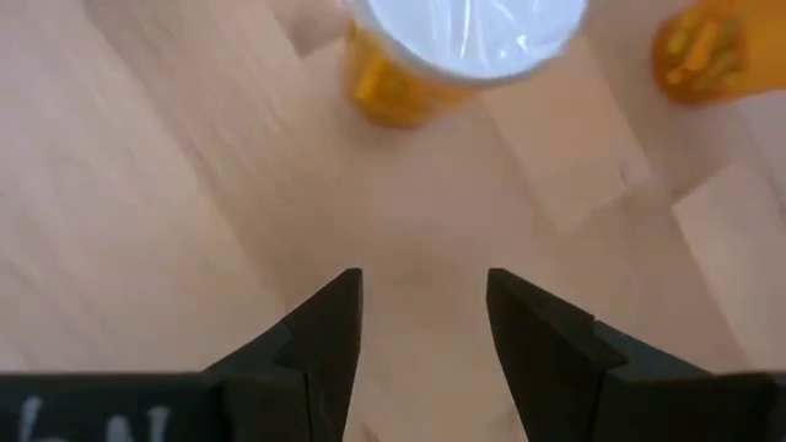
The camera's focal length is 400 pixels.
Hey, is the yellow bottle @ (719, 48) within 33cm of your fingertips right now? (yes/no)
Yes.
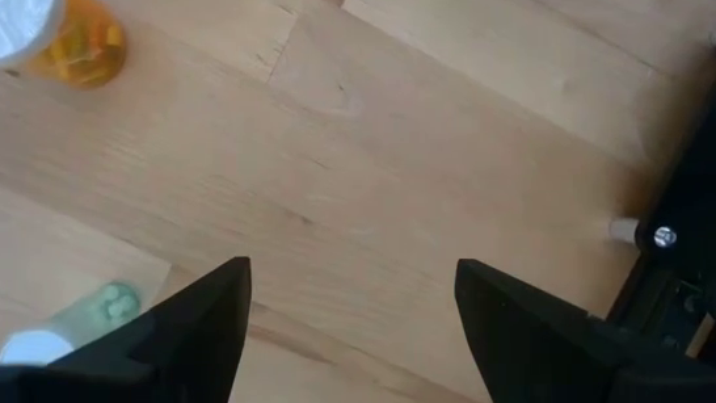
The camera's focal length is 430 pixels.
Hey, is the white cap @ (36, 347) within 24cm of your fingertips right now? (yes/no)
Yes.
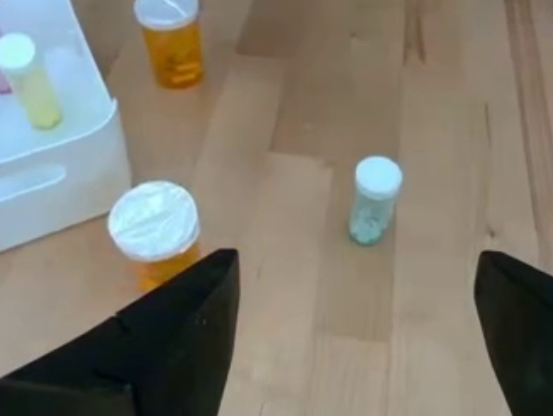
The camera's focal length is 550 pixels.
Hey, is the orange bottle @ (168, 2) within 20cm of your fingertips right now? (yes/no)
No.
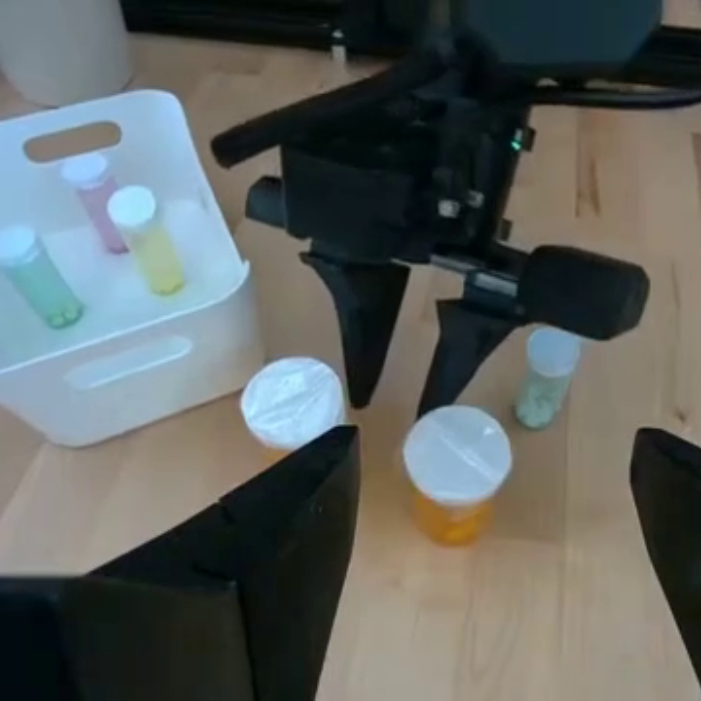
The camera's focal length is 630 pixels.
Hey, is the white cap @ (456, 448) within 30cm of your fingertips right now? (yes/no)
Yes.
